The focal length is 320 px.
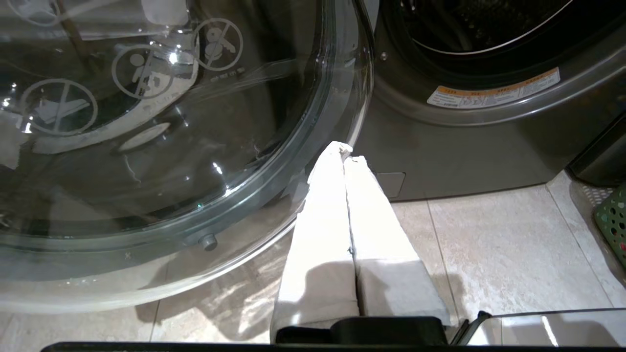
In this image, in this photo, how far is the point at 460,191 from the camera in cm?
82.2

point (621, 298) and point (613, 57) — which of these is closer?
point (613, 57)

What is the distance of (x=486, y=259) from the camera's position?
751mm

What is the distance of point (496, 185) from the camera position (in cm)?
81.5

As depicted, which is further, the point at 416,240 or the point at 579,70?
the point at 416,240

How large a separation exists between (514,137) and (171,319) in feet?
2.779

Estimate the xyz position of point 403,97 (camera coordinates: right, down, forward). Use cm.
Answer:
(16.6, -14.9, 58.1)

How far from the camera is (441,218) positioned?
0.819 m

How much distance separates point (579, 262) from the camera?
2.413 ft

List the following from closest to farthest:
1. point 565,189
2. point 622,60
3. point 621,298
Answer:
point 622,60, point 621,298, point 565,189

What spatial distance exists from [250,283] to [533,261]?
67.6 centimetres

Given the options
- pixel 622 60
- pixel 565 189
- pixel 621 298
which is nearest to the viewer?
pixel 622 60

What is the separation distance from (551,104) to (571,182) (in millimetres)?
405

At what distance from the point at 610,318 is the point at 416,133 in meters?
0.403

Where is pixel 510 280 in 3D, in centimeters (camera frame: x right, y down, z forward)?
(45.6, 23.7, 72.0)

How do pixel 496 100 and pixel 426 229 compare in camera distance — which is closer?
pixel 496 100

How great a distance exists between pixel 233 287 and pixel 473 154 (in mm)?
628

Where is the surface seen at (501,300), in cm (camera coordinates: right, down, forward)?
(42.2, 27.5, 69.7)

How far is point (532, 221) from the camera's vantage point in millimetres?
802

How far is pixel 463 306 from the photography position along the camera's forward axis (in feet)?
2.273

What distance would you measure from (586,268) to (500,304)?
23.6 cm

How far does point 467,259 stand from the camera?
29.67 inches

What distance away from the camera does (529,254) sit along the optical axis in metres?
0.752
